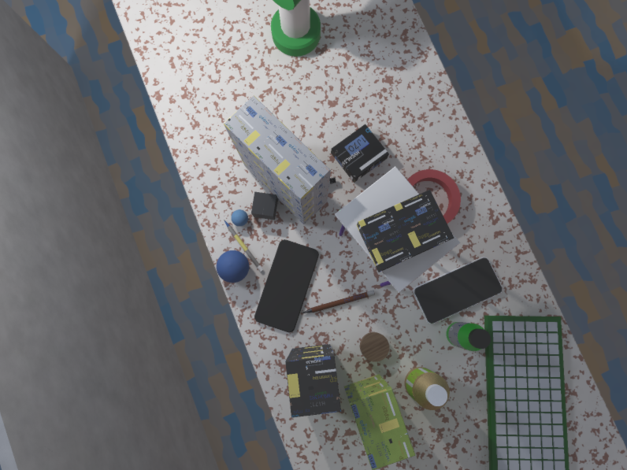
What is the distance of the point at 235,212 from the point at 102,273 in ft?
1.710

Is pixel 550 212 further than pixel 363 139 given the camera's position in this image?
Yes

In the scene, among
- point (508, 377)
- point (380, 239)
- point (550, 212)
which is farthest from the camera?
point (550, 212)

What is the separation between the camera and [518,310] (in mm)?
879

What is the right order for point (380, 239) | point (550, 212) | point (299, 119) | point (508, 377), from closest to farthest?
1. point (380, 239)
2. point (508, 377)
3. point (299, 119)
4. point (550, 212)

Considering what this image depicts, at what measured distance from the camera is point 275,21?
920 mm

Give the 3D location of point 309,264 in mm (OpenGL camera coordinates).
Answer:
(-6, -53, -883)

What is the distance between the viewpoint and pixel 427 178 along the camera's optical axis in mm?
893

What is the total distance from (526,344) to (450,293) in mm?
152

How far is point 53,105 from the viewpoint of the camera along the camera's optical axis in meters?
1.342

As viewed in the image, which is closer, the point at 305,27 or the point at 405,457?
the point at 405,457

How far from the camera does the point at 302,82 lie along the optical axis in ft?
3.083

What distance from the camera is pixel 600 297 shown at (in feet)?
5.073

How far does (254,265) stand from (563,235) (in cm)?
112.9

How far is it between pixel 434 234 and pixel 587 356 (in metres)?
1.140

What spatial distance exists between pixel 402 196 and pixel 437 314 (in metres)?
0.260

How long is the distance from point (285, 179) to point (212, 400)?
103.7 centimetres

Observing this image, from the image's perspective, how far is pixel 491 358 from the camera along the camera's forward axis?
0.854 meters

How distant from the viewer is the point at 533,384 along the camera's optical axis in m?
0.845

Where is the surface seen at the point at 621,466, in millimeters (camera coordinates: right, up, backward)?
(520, -392, -842)

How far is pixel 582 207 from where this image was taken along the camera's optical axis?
5.205 feet

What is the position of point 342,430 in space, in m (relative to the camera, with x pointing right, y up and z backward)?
(0.049, -0.334, -0.852)

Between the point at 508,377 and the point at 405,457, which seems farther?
the point at 508,377
